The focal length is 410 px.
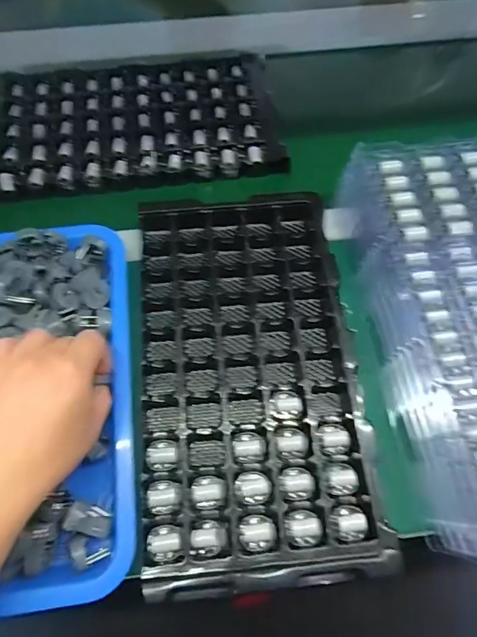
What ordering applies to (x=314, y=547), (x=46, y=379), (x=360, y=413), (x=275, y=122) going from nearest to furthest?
(x=46, y=379) → (x=314, y=547) → (x=360, y=413) → (x=275, y=122)

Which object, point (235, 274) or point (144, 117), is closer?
point (235, 274)

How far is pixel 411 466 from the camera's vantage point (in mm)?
362

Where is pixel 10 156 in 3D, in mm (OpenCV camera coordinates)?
(-273, -193, 479)

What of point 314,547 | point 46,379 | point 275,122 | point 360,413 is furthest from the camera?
point 275,122

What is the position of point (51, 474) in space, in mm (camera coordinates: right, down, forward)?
(-127, 106, 276)

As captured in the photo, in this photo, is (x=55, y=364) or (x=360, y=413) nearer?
(x=55, y=364)

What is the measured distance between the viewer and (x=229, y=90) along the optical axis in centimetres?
54.0

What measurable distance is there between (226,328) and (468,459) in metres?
0.224

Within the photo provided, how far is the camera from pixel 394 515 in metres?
0.371

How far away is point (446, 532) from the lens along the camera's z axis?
317mm

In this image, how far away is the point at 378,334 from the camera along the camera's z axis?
399mm

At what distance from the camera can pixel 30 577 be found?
12.46 inches

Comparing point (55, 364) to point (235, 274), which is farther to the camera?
point (235, 274)

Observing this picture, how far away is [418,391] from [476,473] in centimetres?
7.3

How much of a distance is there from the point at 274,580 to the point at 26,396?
224mm

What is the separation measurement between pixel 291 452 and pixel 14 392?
0.219 m

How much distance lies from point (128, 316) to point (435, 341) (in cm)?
27.5

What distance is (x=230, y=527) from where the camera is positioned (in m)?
0.324

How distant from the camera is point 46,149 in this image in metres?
0.488

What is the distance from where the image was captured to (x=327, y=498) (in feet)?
1.110

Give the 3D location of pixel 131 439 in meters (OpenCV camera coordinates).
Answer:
(-0.091, 0.102, 0.346)

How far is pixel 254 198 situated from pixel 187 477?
28.4 centimetres
